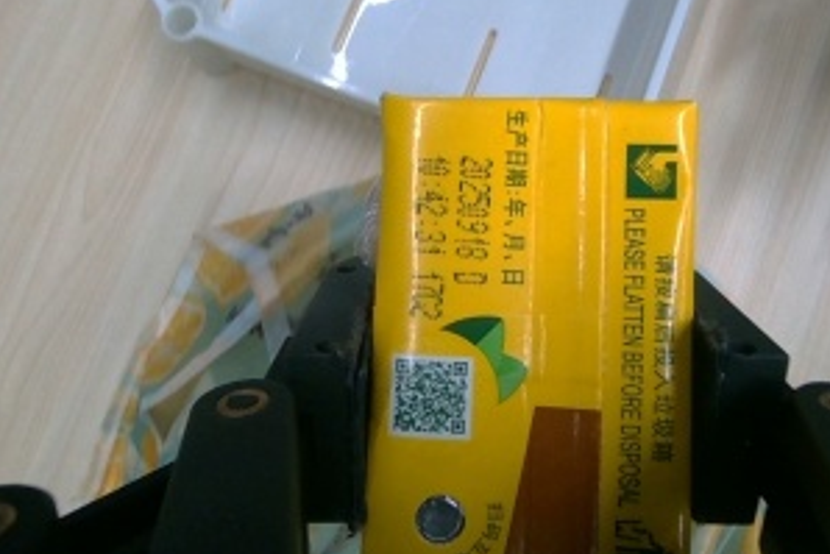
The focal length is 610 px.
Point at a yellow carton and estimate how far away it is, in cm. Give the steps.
Pixel: (530, 463)
Opposite edges: (377, 345), (689, 350)
Size in pixels = sqrt((689 - 377)^2 + (350 - 345)^2) = 312 px
Actual size ≈ 4.1 cm
Distance from the camera = focal length * actual size / size in pixels = 610 * 4.1 / 312 = 8.0 cm
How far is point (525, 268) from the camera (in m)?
0.079
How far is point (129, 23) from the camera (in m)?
0.274
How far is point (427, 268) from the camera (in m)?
0.079
